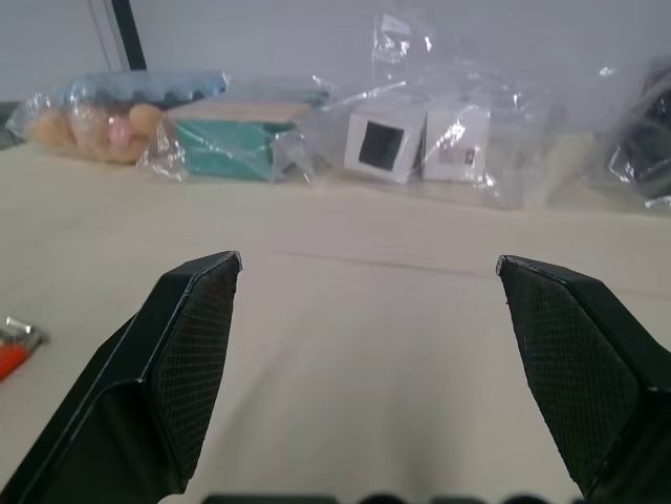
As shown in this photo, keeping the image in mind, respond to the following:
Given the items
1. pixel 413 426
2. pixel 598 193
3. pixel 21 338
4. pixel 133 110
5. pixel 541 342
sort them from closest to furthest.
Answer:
pixel 541 342, pixel 413 426, pixel 21 338, pixel 598 193, pixel 133 110

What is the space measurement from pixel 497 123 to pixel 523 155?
0.04m

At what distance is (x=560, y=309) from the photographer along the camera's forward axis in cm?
7.5

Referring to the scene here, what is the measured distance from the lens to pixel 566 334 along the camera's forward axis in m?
0.07

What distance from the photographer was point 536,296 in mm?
84

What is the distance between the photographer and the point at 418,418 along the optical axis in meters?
0.18

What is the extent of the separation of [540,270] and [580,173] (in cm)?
35.3

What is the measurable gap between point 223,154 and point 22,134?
12.76 inches

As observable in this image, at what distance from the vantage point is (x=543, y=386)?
80 millimetres

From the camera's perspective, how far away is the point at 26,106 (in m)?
0.59

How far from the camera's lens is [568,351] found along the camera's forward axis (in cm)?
7.2

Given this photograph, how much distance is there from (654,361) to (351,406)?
150mm

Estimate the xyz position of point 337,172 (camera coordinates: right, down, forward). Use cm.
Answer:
(0.9, -8.4, 44.3)

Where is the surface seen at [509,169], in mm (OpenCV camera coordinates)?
(175, -80, 402)

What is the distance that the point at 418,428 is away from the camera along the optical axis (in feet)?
0.59

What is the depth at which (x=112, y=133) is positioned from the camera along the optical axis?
20.98 inches

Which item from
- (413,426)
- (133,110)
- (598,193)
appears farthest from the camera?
(133,110)

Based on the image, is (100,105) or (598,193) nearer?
(598,193)

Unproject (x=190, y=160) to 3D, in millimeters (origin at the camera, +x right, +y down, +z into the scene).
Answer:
(-159, -105, 476)

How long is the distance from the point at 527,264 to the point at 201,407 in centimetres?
7.2

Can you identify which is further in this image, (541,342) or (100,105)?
(100,105)

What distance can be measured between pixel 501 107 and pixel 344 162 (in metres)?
0.17

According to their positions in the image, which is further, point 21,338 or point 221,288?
point 21,338
